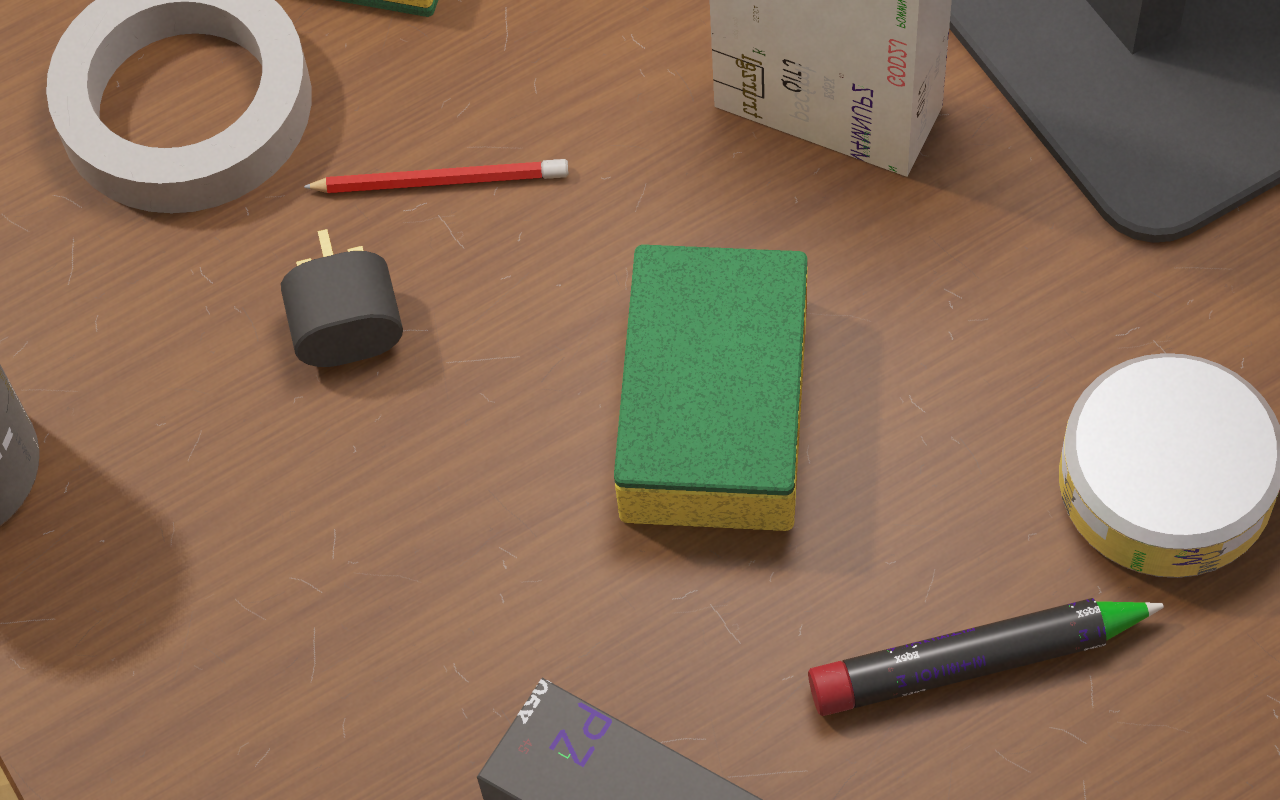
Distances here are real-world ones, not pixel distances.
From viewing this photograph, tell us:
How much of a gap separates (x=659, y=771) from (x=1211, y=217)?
0.34 m

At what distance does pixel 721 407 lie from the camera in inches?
42.45

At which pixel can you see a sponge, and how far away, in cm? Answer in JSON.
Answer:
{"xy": [712, 388], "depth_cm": 108.2}

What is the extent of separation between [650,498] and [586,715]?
9.9 centimetres

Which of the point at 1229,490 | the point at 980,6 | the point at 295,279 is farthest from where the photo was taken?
the point at 980,6

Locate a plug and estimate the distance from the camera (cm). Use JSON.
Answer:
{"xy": [341, 306], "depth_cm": 111.4}

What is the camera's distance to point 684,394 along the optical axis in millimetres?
1082

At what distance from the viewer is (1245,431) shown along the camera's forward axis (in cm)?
106.7

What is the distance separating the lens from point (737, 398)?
3.542ft

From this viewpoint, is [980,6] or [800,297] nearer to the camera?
[800,297]

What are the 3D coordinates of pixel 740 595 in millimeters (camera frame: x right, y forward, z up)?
(40, 1083, -77)

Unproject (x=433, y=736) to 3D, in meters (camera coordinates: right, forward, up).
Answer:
(-0.080, 1.062, -0.130)

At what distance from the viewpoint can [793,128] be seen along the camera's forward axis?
117.6cm

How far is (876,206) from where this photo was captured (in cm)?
116.3

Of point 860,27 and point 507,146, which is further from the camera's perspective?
point 507,146

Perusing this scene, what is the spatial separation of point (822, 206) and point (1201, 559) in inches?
8.88

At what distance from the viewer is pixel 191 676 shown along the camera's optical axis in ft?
3.54

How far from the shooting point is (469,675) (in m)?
1.07

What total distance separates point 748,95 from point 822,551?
0.679ft
